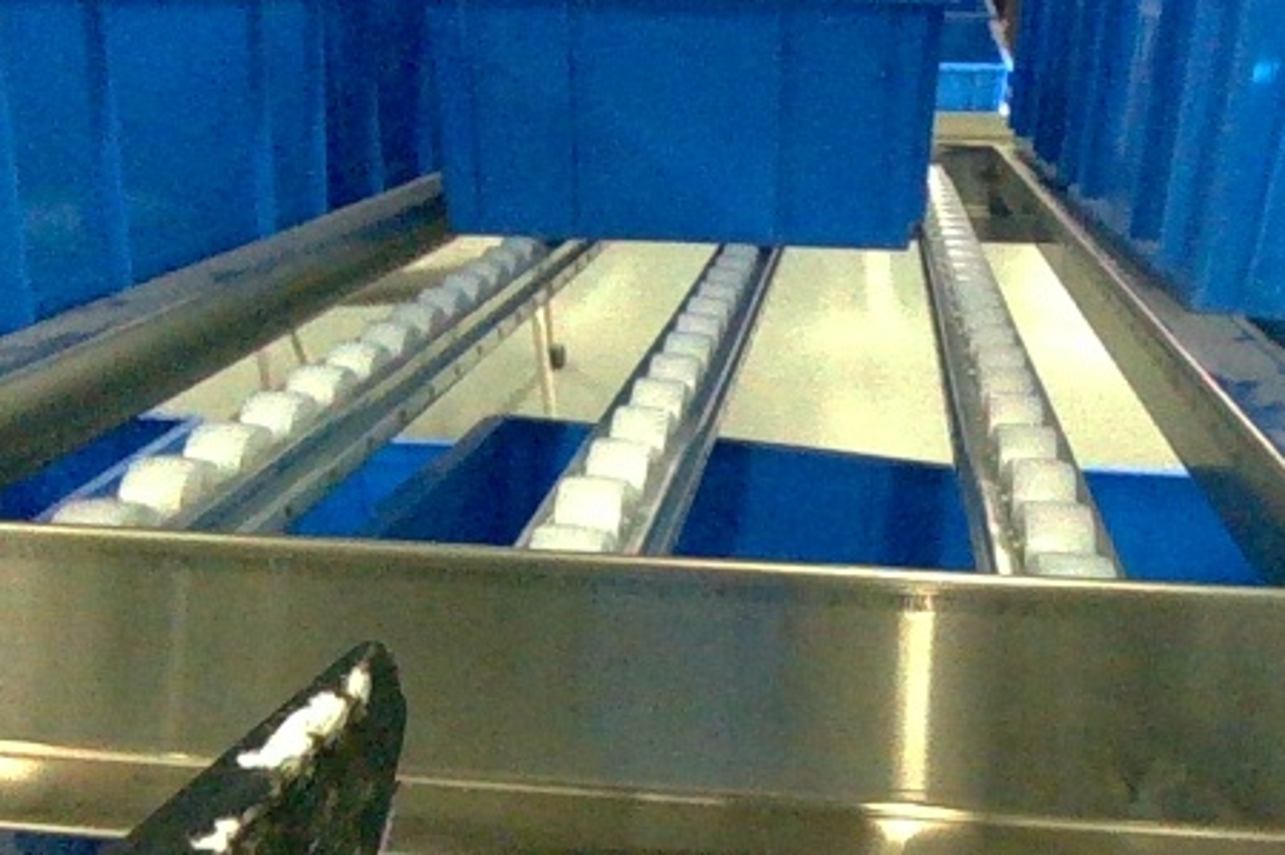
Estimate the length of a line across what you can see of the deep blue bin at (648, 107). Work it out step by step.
Actual span ≈ 32.2 cm
Edge pixels: (436, 103), (931, 113)
Span in the image = √((931 − 436)² + (113 − 103)²) = 495 px
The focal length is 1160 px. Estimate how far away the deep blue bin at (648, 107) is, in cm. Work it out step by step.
Depth = focal length × actual span ÷ span in the image = 1160 × 32.2 ÷ 495 = 75.5 cm
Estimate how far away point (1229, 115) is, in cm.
48.7
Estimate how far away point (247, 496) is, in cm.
41.9
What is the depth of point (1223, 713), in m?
0.278
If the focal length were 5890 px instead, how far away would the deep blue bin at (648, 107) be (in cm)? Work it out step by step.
Depth = focal length × actual span ÷ span in the image = 5890 × 32.2 ÷ 495 = 383.1 cm
